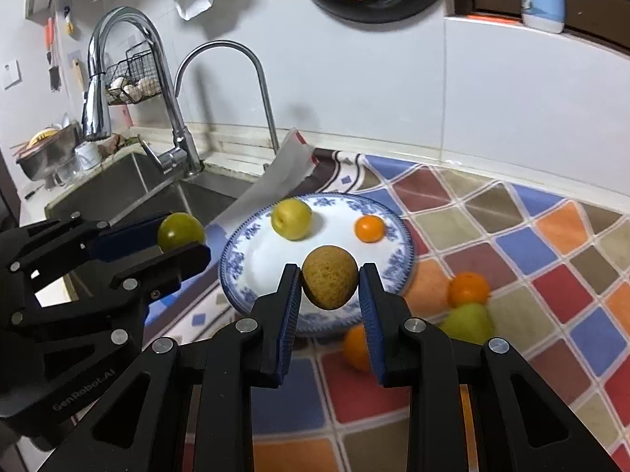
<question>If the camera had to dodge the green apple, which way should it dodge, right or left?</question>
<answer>Left.</answer>
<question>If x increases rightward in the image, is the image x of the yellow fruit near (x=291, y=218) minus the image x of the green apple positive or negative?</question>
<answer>Negative.</answer>
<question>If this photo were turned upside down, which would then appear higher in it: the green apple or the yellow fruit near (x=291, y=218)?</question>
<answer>The green apple.</answer>
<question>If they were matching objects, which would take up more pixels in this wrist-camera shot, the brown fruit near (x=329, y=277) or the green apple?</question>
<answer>The brown fruit.</answer>
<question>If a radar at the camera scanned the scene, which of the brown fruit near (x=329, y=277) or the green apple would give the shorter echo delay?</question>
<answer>The brown fruit.</answer>
